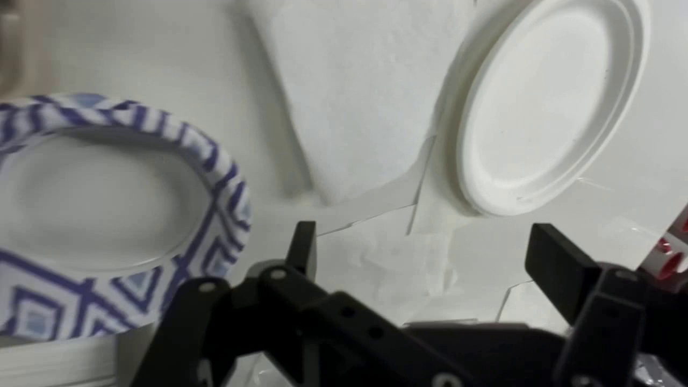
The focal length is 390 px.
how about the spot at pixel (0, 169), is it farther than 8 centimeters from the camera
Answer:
Yes.
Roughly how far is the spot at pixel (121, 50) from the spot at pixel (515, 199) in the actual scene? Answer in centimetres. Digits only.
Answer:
38.3
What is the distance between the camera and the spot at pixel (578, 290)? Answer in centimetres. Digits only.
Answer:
12.6
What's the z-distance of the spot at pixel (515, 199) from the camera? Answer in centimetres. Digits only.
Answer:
42.9
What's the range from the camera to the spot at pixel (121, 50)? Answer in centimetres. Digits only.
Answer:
20.1
